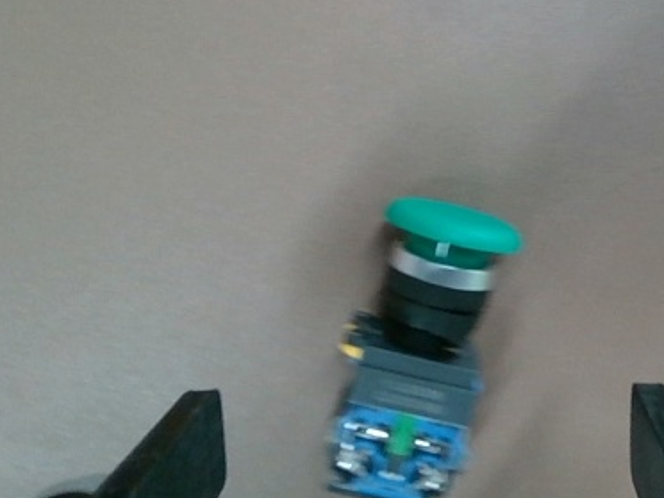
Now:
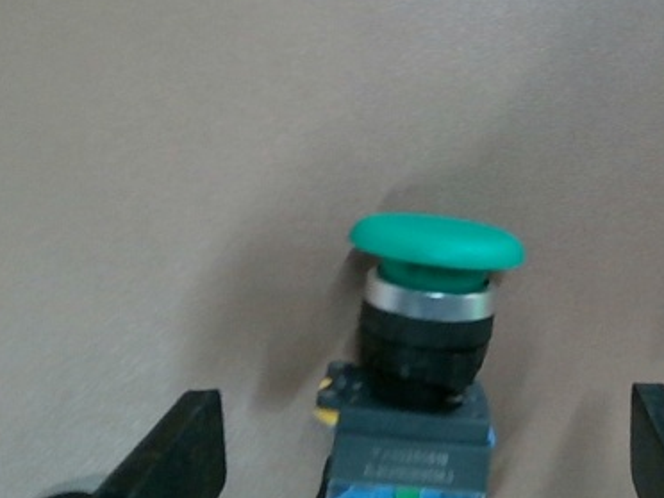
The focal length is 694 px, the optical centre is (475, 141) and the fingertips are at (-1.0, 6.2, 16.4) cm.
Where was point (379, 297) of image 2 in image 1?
[401, 263]
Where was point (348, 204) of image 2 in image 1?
[386, 185]
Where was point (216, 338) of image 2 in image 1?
[267, 279]
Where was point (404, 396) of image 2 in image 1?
[412, 343]
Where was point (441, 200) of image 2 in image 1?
[459, 192]
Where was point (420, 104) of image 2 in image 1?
[451, 111]
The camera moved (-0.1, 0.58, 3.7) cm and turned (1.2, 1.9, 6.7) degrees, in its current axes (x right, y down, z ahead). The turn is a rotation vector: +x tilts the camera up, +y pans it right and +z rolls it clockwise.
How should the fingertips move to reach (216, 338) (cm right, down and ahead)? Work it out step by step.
Match in image 1: (267, 279)
Lens distortion: small
With the camera's turn undone = (267, 279) rotated by (-1.2, -1.9, -6.7) degrees = (259, 321)
Disparity in x = 259 − 216 = 43 px
Pixels from centre = 259 − 475 = -216 px
Depth = (focal length × move right − pixels from centre × move ahead) / disparity = (694 × (-0.1) − (-216) × 3.7) / 43 = (-69.4 − (-799.2)) / 43 = 729.8 / 43 = 17.0 cm
Right of the camera = (x − centre x) × depth / focal length = (216 − 475) × 17.0 / 694 = -6.3 cm
Down from the camera = (y − centre y) × depth / focal length = (338 − 141) × 17.0 / 694 = 4.8 cm
Offset = (right, down, depth) − fingertips = (-6.3, 4.8, 17.0) − (-1.0, 6.2, 16.4) = (-5.3, -1.4, 0.6) cm
Is that point where the fingertips would close? no
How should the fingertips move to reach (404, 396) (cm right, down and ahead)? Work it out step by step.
Match in image 1: (412, 343)
Lens distortion: small
With the camera's turn undone = (412, 343) rotated by (-1.2, -1.9, -6.7) degrees = (413, 367)
Disparity in y = 367 − 396 = -29 px
Pixels from centre = 367 − 141 = 226 px
Depth = (focal length × move down − pixels from centre × move ahead) / disparity = (694 × 0.58 − 226 × 3.7) / (-29) = (402.52 − 836.2) / (-29) = -433.68 / (-29) = 15.0 cm
Right of the camera = (x − centre x) × depth / focal length = (404 − 475) × 15.0 / 694 = -1.5 cm
Down from the camera = (y − centre y) × depth / focal length = (396 − 141) × 15.0 / 694 = 5.5 cm
Offset = (right, down, depth) − fingertips = (-1.5, 5.5, 15.0) − (-1.0, 6.2, 16.4) = (-0.5, -0.7, -1.4) cm
Is that point where the fingertips would close? yes
